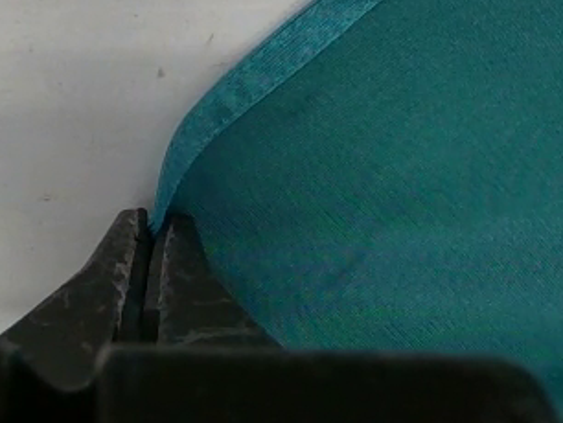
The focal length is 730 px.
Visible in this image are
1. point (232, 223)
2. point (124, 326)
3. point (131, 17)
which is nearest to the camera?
point (124, 326)

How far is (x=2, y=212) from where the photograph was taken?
0.479 ft

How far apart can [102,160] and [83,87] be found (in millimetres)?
16

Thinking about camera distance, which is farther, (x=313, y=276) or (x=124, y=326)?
(x=313, y=276)

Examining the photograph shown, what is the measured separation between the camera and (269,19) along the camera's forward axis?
130mm

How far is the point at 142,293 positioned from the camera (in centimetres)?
10.3

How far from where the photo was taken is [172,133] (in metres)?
0.140

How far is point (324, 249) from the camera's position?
0.498ft

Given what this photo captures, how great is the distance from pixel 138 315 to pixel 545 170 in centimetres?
8.9

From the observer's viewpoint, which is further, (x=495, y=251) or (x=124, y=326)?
(x=495, y=251)

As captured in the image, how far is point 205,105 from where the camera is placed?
0.447ft

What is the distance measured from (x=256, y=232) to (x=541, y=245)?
57mm

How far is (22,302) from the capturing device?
0.517ft

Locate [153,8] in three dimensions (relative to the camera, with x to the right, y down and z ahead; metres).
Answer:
(-0.023, -0.037, 0.127)

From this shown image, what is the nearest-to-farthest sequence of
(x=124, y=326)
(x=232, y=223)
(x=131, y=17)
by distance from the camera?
(x=124, y=326) → (x=131, y=17) → (x=232, y=223)

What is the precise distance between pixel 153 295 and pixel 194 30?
54 millimetres

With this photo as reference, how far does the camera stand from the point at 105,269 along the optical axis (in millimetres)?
107

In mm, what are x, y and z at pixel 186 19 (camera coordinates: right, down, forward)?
(-17, -35, 129)

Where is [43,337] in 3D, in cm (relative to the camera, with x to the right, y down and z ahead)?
(-2.7, 1.4, 8.1)

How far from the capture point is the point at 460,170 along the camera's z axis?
0.145 m

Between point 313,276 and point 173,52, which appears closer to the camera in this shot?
point 173,52

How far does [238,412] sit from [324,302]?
0.125 metres

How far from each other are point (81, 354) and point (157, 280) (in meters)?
0.028
